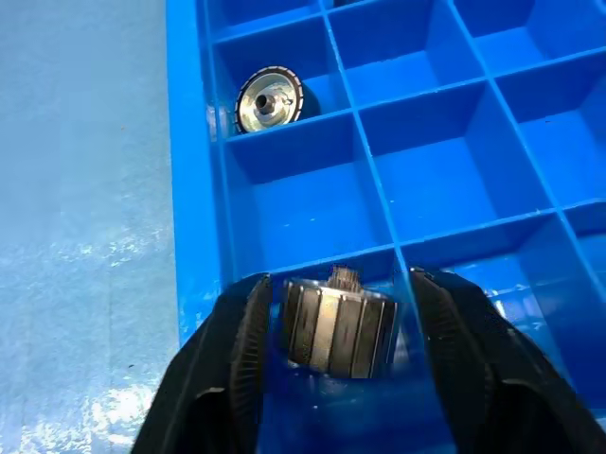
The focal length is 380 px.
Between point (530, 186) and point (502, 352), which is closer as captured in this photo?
point (502, 352)

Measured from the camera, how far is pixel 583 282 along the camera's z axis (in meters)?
0.10

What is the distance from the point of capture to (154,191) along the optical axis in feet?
0.61

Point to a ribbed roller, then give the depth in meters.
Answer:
(342, 325), 0.105 meters

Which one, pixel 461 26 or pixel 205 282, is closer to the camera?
pixel 205 282

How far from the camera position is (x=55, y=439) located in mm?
143

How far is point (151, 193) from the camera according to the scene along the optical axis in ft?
0.61

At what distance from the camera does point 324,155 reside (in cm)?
15.5

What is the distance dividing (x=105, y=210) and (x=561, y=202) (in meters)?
0.20

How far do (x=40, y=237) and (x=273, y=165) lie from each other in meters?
0.13

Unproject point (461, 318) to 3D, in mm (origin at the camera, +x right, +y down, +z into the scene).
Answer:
(32, 18, 74)

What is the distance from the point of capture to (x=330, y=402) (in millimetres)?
123

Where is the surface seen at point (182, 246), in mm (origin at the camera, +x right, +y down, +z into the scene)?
(-34, 5, 104)

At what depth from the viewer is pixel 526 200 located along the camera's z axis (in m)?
0.12

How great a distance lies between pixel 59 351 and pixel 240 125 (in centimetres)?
12.3

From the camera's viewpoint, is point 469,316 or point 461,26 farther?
point 461,26

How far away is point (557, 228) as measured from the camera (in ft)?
0.35

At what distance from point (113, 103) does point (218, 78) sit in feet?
0.35
